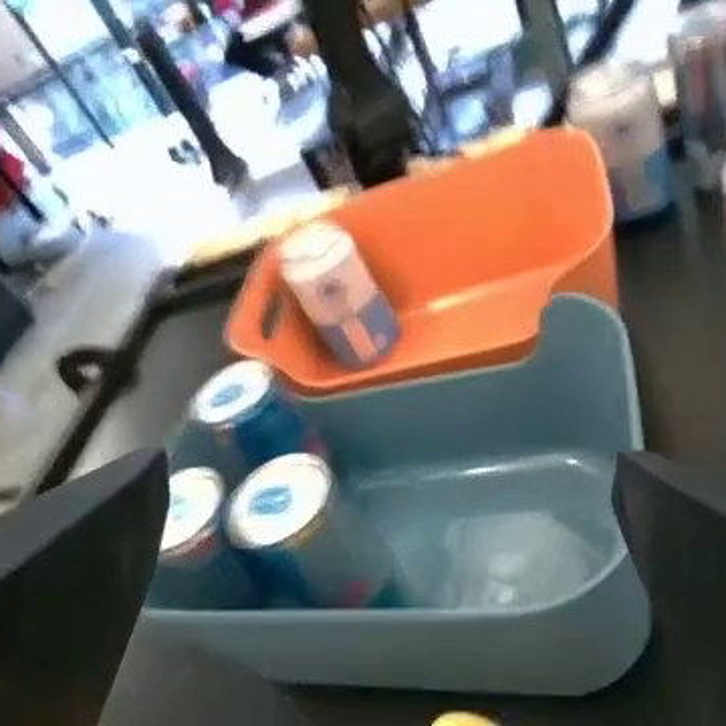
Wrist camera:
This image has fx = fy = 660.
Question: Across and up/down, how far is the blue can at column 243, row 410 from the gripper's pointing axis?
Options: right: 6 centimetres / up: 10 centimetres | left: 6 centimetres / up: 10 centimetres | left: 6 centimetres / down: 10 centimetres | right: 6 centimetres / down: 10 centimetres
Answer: left: 6 centimetres / down: 10 centimetres

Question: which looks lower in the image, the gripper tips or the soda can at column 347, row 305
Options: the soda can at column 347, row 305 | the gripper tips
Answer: the gripper tips

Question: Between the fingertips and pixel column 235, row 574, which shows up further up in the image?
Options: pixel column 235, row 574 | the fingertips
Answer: the fingertips

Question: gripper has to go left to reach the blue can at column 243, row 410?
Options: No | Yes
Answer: Yes

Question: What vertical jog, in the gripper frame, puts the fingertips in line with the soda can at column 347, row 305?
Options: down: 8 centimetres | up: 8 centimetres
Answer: down: 8 centimetres

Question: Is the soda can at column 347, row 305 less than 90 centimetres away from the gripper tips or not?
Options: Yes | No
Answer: Yes

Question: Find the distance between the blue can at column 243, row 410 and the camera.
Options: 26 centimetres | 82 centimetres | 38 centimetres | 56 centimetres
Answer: 38 centimetres

